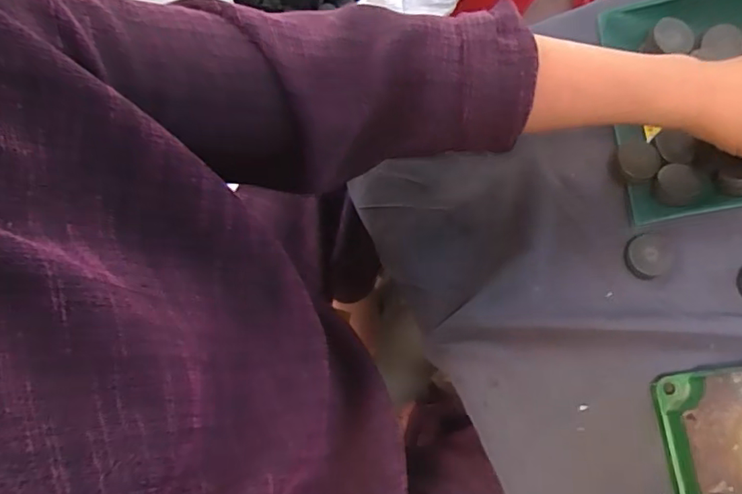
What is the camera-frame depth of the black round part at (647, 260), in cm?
39.8
